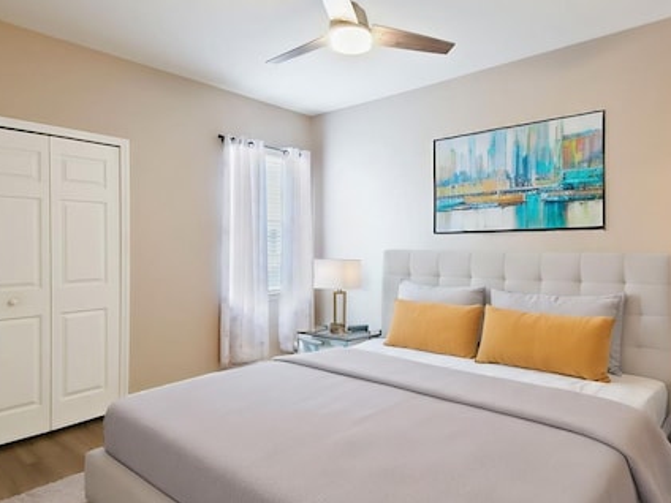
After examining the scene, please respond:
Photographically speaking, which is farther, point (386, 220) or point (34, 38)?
point (386, 220)

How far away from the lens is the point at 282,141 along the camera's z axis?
4.64m

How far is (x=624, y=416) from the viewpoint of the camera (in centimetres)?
178

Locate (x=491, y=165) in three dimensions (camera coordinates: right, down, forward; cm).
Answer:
(125, -69, 346)

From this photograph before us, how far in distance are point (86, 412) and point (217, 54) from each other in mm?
2817

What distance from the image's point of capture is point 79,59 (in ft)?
11.0

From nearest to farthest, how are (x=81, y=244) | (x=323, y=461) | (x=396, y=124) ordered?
(x=323, y=461), (x=81, y=244), (x=396, y=124)

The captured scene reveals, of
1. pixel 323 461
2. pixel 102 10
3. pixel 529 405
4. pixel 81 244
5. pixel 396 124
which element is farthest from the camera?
pixel 396 124

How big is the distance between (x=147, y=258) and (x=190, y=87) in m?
1.51

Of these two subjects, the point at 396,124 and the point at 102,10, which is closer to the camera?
the point at 102,10

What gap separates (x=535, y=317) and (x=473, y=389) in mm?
794

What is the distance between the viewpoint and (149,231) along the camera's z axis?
12.2 ft

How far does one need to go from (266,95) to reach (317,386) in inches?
117

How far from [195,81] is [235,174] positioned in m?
0.85

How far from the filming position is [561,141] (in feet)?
10.1

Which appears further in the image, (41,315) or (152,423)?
(41,315)

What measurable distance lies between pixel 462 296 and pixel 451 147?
1.30 meters

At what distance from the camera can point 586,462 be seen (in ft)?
4.76

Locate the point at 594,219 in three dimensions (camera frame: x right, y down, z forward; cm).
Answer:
(179, -22, 294)

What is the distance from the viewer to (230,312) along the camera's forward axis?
13.6 ft

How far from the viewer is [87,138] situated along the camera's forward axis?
339 cm

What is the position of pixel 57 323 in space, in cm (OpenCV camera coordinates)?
(-193, 50, 330)

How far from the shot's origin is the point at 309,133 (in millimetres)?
4913
